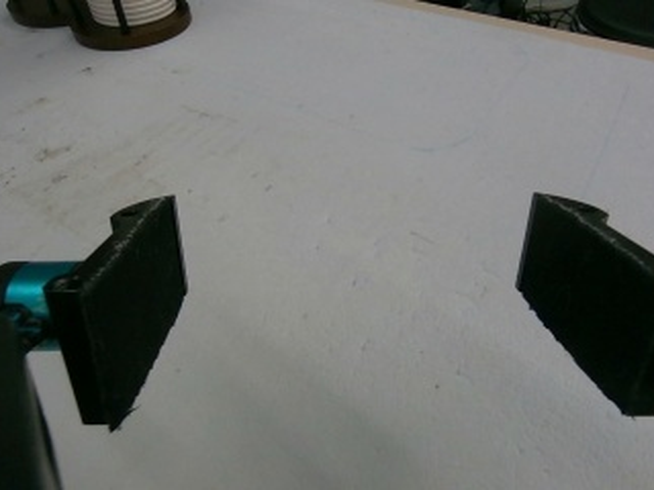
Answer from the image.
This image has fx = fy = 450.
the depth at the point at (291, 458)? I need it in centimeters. Roughly 15.2 cm from the viewpoint.
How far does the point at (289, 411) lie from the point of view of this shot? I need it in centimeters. 16.3 cm from the camera.
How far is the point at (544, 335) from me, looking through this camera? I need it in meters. Depth: 0.183 m.
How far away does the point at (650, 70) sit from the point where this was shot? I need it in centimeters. Roughly 32.9 cm from the viewpoint.
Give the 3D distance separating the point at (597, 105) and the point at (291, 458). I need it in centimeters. My estimate is 29.6 cm.
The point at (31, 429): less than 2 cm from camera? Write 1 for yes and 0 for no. 0
